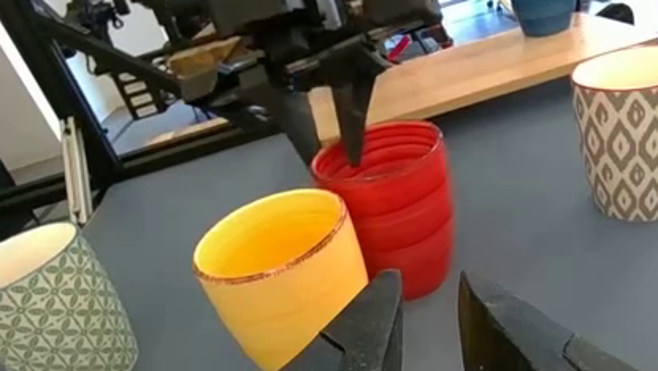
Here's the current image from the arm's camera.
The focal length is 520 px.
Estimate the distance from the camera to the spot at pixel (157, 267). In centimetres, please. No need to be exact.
The spot at pixel (157, 267) sits about 52cm away.
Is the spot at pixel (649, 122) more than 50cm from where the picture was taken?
no
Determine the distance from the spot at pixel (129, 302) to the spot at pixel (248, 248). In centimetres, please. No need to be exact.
They're about 22cm apart.
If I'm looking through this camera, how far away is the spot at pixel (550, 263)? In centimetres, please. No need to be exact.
Looks like 34cm.
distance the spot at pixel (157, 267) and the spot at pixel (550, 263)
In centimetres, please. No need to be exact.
Just about 37cm.
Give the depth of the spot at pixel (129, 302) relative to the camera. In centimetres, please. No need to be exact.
About 48cm from the camera.
